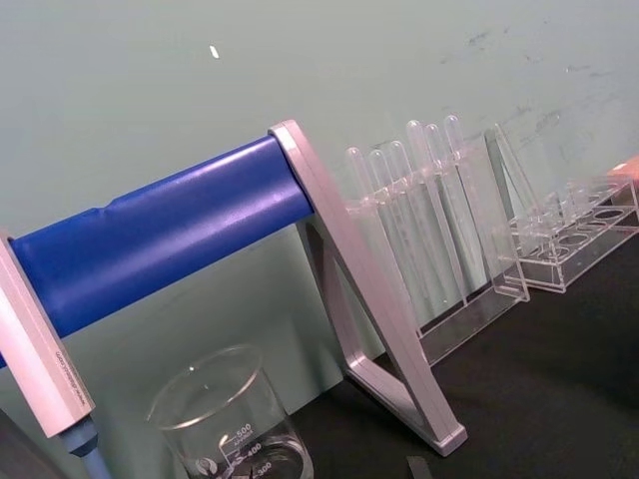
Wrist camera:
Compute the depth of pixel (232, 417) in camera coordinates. 30.5 centimetres
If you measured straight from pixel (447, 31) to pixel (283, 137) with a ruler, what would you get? 35.9 centimetres
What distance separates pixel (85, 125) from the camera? 37.9 centimetres
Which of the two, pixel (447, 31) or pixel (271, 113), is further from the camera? pixel (447, 31)
